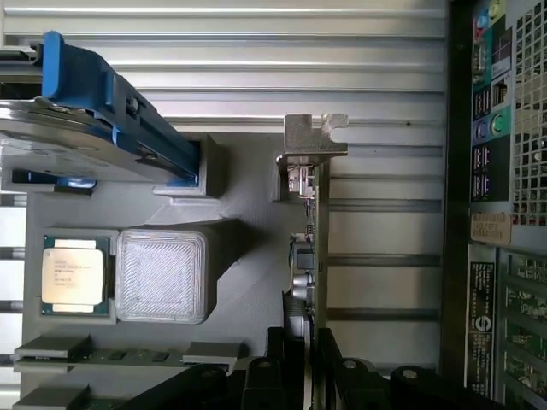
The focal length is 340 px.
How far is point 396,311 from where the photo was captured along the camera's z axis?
24.2 cm

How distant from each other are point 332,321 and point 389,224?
81mm

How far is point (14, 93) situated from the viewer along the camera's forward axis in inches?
3.56

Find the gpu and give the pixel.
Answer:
(311, 213)

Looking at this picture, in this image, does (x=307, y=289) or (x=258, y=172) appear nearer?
(x=307, y=289)

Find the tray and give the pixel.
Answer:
(248, 282)

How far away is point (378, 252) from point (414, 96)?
11.7cm

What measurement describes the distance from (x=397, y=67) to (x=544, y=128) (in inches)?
4.46

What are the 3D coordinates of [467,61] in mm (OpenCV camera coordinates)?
(130, -99, 222)

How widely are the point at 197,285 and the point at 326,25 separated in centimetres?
22.5

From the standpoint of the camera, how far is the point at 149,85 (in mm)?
249

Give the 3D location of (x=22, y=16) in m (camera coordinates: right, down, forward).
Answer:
(-0.190, -0.146, 0.253)

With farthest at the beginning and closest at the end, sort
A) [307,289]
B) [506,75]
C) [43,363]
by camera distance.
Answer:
[43,363]
[506,75]
[307,289]

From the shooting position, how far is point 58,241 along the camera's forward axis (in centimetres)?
23.0

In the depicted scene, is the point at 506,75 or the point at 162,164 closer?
the point at 162,164

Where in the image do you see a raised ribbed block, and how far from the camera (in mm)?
(160, 275), 98 mm

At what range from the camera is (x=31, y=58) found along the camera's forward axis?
9.0 cm

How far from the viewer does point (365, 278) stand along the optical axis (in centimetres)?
24.3

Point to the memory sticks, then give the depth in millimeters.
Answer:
(137, 356), 226 millimeters

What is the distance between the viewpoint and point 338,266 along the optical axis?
0.800 feet

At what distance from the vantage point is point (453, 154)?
0.733 ft

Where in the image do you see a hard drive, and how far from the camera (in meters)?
[95, 129], 0.110 meters

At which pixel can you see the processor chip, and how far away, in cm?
(75, 275), 22.6 cm
